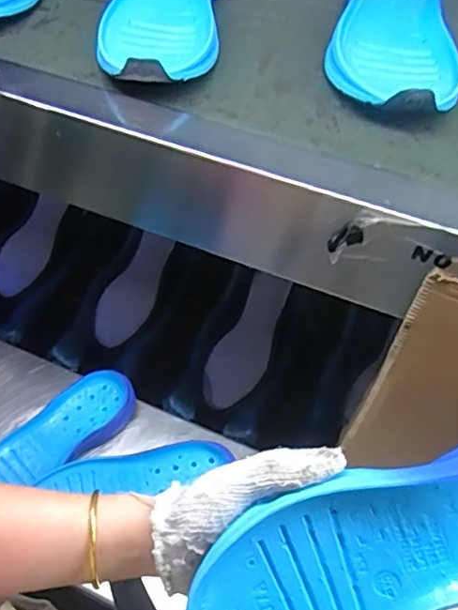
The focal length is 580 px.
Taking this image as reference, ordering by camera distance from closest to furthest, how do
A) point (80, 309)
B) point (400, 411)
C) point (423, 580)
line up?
point (423, 580) → point (400, 411) → point (80, 309)

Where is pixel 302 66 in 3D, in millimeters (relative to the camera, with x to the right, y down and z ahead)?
(58, -194, 503)

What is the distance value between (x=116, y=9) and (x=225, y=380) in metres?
0.498

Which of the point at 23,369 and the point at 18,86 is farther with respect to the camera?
the point at 23,369

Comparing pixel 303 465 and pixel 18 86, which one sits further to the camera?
pixel 18 86

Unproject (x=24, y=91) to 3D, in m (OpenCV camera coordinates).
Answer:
(-0.160, -0.165, 0.452)

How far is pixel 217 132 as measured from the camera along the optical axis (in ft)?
1.449

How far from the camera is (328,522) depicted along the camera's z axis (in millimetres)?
324

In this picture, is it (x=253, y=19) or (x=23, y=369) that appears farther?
(x=23, y=369)

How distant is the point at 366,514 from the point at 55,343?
0.653 m

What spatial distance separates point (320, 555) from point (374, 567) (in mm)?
29

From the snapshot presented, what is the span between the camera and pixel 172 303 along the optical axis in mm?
911

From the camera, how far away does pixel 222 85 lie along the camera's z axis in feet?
1.583

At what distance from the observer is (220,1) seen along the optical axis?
1.858 feet

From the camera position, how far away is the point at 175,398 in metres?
0.821

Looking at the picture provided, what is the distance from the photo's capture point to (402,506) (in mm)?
322

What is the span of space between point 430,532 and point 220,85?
0.358m

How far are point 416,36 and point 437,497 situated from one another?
1.226 ft

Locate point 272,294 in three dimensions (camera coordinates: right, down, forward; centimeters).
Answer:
(6.0, -1.3, 85.4)

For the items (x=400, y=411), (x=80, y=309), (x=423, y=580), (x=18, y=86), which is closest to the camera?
(x=423, y=580)

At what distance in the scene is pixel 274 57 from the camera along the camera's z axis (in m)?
0.511

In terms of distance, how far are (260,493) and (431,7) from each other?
426 millimetres

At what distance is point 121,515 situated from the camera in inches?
13.90
